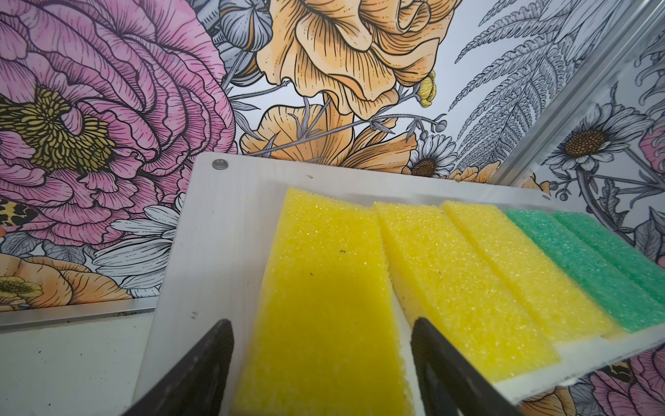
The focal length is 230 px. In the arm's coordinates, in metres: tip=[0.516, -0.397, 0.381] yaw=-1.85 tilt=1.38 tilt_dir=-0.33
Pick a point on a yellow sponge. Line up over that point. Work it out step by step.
Yellow sponge: pixel (324, 274)
Spot straight below the gripper: (324, 336)
Error right in the picture ≈ -0.001 m
Error up in the picture ≈ 0.028 m
Picture right, in the arm's axes = (cos(yaw), sin(yaw)) = (cos(-1.85), sin(-1.85)) = (-0.276, -0.961)
Picture up, in the arm's axes = (-sin(yaw), cos(yaw)) = (0.961, -0.276)
Move = error right * picture right + error up * picture up = -0.001 * (-0.276, -0.961) + 0.028 * (0.961, -0.276) = (0.027, -0.007) m
Goal = tip + move = (0.516, -0.397) + (0.027, -0.007) = (0.543, -0.404) m
Distance to move = sqrt(0.027^2 + (-0.007)^2) = 0.028 m
Lined up already (within 0.02 m)? 0.028 >= 0.02, so no
